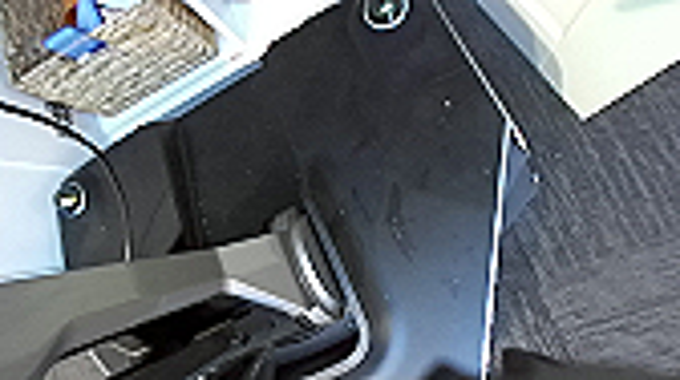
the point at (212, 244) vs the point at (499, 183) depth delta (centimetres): 13
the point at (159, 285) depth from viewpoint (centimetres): 20
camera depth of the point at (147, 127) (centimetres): 55
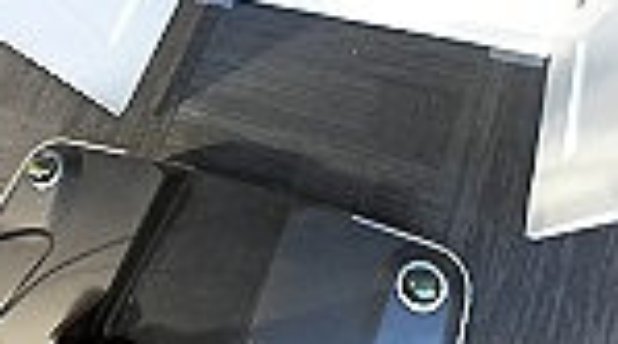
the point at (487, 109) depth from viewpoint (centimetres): 73
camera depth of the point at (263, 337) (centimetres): 42
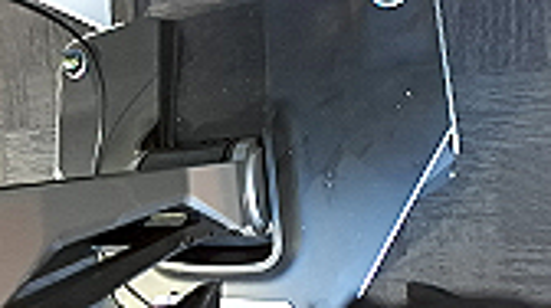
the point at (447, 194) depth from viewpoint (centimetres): 62
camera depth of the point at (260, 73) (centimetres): 47
